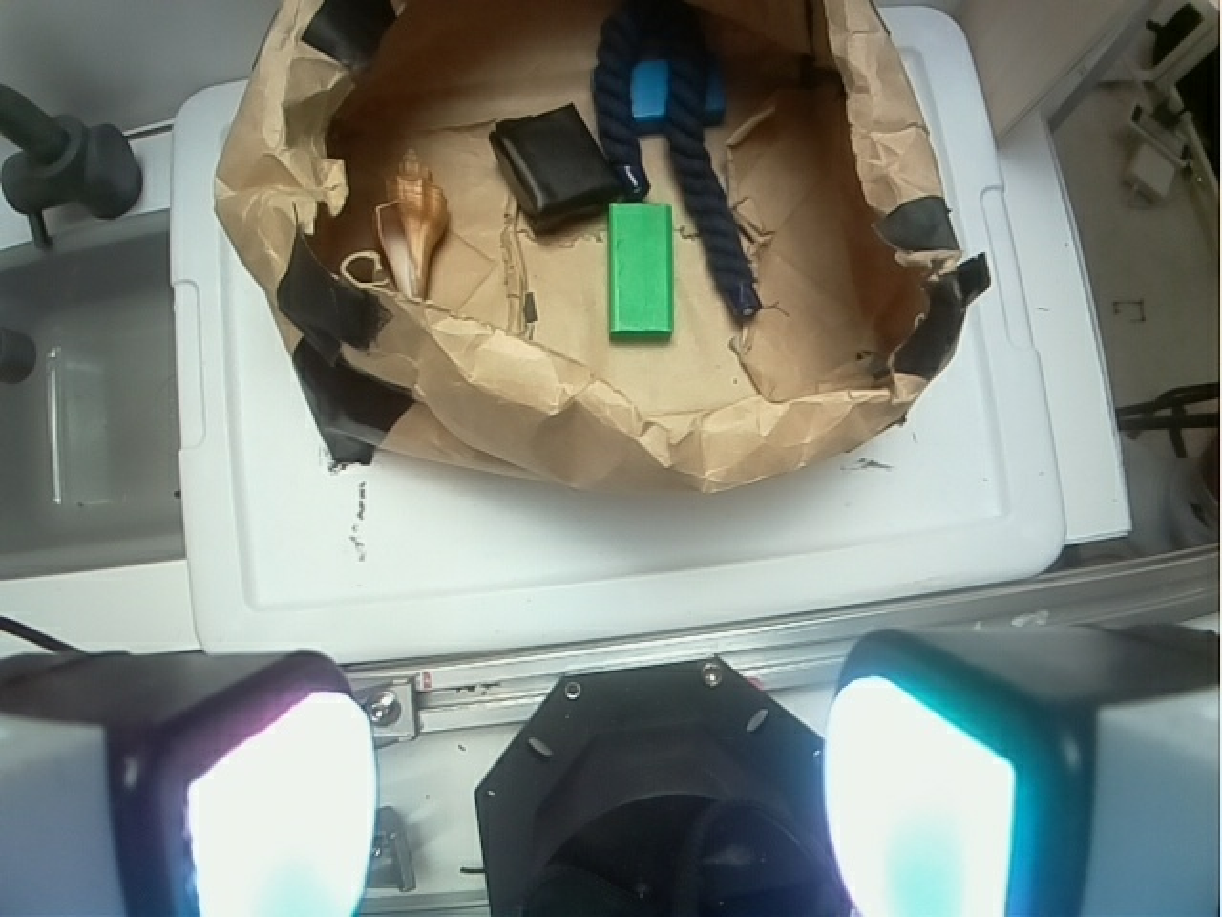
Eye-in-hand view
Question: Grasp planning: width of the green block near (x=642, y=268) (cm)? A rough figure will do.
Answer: 3

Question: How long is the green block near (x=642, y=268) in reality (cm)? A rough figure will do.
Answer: 6

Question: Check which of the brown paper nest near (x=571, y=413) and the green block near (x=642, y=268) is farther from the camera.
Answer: green block

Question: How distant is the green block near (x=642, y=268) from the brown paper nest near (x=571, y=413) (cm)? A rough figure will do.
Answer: 13

